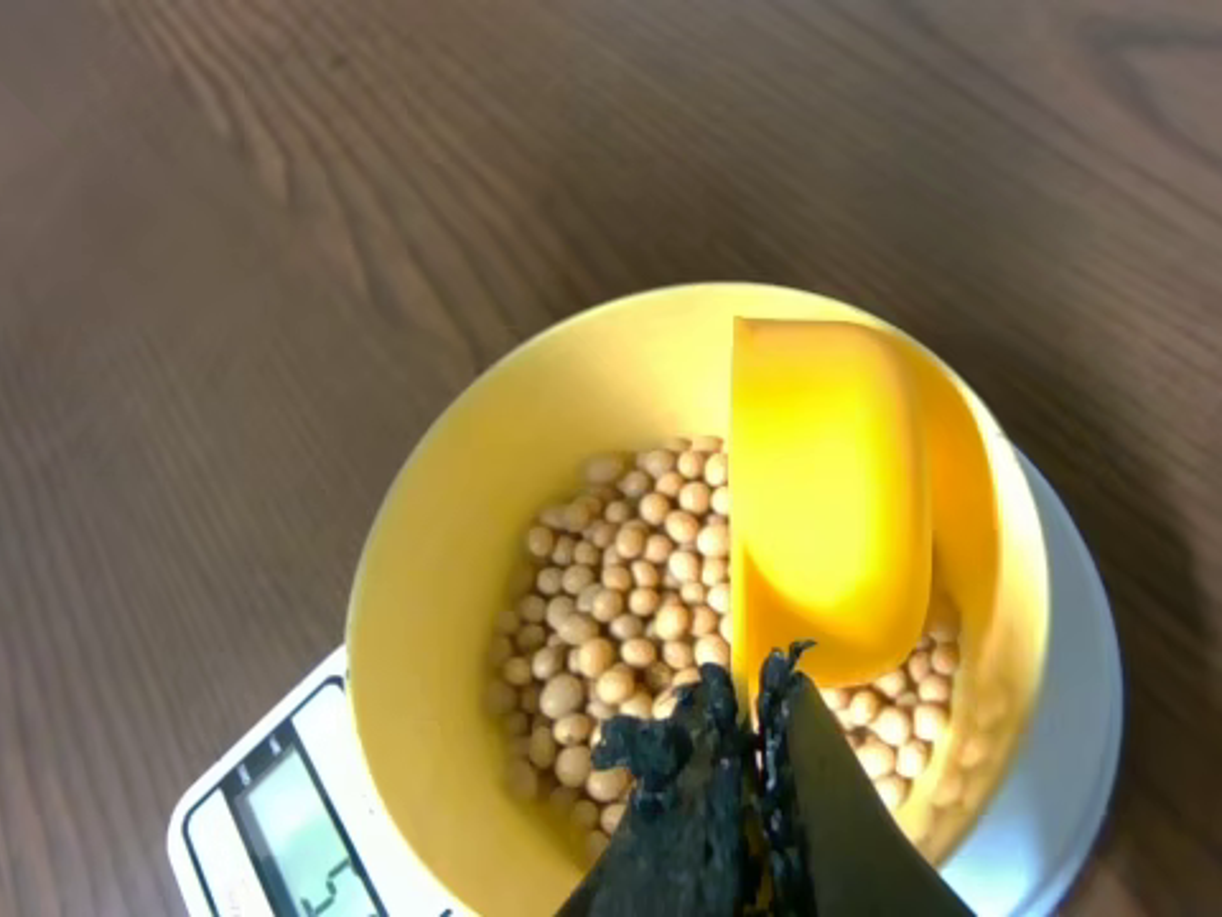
<question>Width of the yellow scoop at pixel (826, 444) please. Report lengths in mm.</question>
<answer>~29 millimetres.</answer>
<question>From end to end, how long is the yellow scoop at pixel (826, 444)? Report lengths in mm.</question>
<answer>~56 millimetres.</answer>
<question>What's the distance from my viewpoint to the bowl? Report lengths in mm.</question>
<answer>~177 millimetres.</answer>
<question>Please tell me whether the yellow scoop at pixel (826, 444) or the display is farther from the camera.</question>
<answer>The display.</answer>
